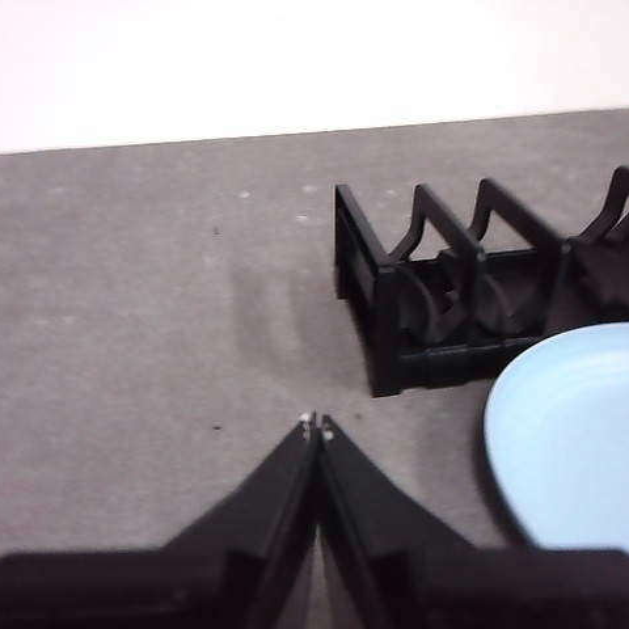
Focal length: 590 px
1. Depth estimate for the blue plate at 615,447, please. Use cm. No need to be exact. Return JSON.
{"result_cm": 29}
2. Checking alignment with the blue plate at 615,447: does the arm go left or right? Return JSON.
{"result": "right"}
